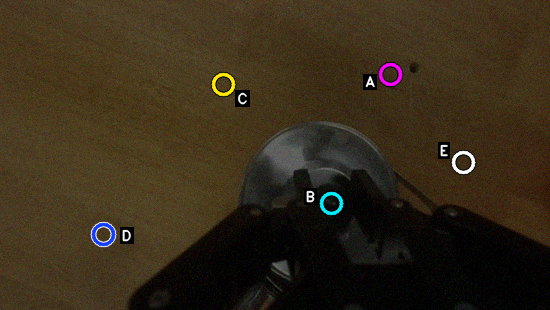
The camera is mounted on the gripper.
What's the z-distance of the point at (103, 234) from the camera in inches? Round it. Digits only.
10
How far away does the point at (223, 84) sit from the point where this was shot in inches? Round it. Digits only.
11
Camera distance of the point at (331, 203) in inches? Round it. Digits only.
7
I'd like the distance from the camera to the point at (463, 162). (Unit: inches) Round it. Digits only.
11
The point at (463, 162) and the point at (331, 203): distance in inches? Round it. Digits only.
7
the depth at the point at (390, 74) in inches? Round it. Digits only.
11
